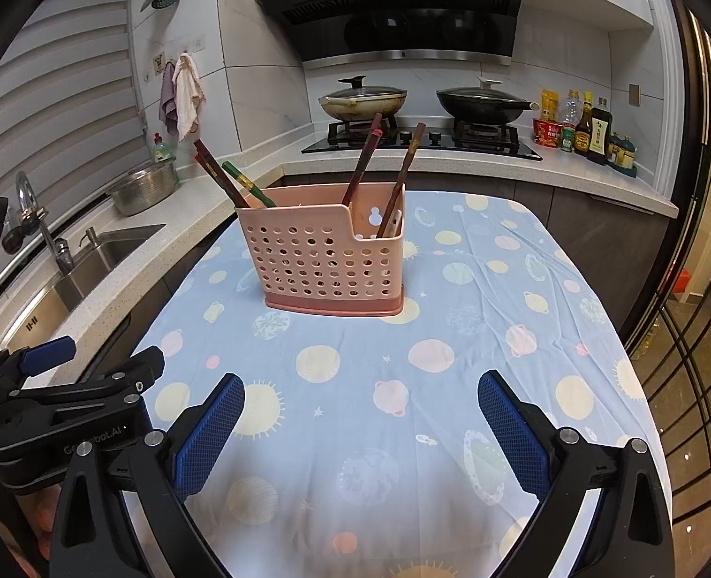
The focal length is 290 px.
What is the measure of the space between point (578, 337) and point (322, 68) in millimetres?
1385

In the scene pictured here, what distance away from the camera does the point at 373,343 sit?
32.2 cm

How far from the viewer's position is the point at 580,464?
1.78 inches

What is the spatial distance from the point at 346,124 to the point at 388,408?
3.297 feet

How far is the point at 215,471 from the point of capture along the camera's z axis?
0.210 m

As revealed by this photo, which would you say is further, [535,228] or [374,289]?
[535,228]

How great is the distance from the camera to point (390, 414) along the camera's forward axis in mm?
252

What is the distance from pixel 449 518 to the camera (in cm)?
16.7

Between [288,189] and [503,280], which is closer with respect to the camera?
[288,189]

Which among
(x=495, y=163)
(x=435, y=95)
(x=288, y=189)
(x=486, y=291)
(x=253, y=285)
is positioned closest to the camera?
(x=288, y=189)

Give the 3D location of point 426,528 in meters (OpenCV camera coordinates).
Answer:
(0.054, 0.185, 0.163)

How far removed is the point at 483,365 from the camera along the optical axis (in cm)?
27.7

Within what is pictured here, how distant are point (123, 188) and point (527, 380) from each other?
1.043 metres

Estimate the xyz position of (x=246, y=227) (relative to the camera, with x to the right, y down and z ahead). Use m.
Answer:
(-0.125, -0.070, 0.312)

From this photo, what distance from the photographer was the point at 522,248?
43.8cm

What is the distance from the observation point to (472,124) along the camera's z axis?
0.836 metres

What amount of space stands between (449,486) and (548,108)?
1357mm

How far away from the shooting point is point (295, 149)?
0.948 m

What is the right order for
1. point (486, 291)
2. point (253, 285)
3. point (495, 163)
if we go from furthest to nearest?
point (495, 163)
point (253, 285)
point (486, 291)

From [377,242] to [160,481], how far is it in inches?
10.71

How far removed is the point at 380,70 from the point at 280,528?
1.429m

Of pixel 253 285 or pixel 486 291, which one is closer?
pixel 486 291

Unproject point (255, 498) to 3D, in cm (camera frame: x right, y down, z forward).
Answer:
(-8.8, 18.0, 19.2)
